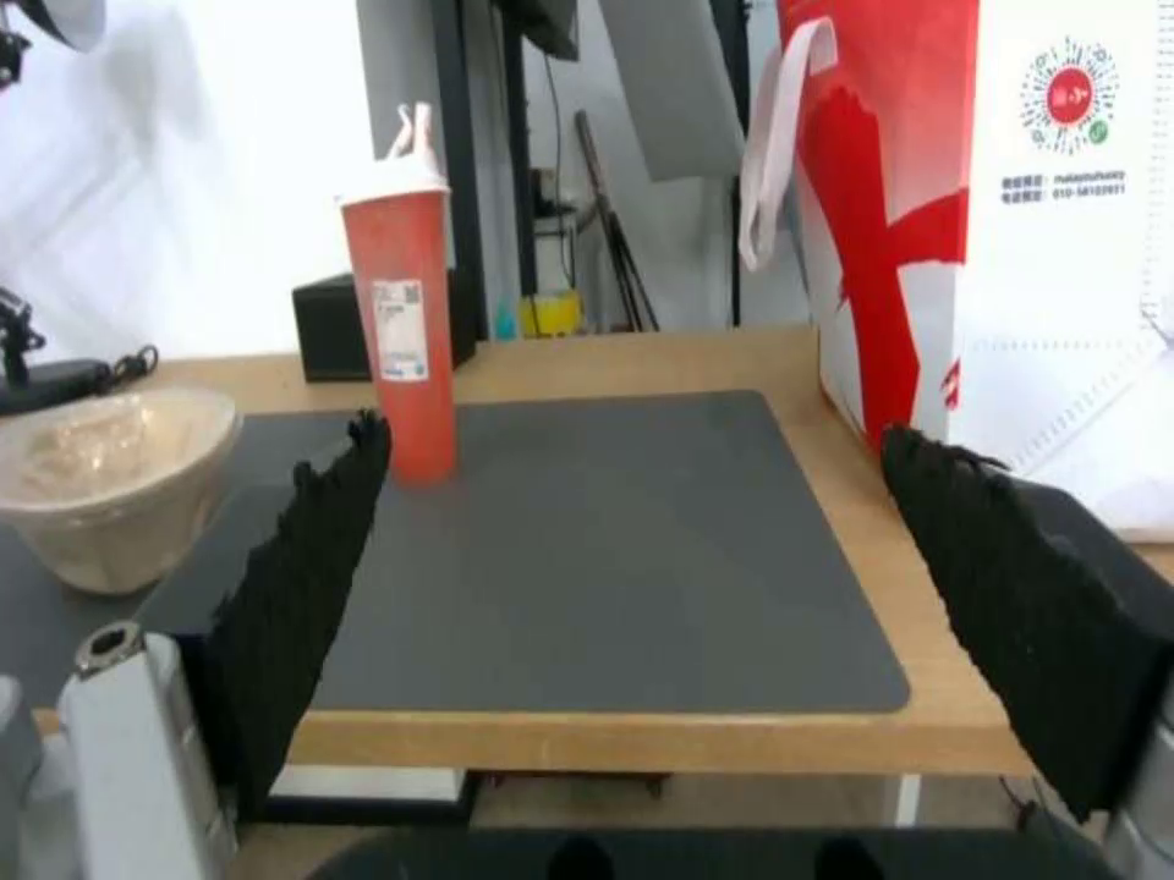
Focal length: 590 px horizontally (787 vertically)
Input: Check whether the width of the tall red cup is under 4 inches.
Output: Yes.
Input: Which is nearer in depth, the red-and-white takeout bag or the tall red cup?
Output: That would be the red-and-white takeout bag.
